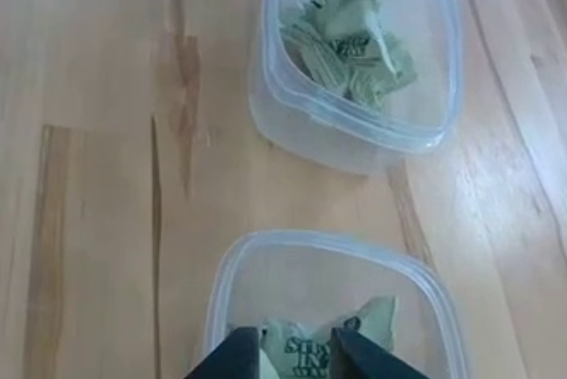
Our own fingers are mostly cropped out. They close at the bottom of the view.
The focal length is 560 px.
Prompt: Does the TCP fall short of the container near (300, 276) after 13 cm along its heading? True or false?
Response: False.

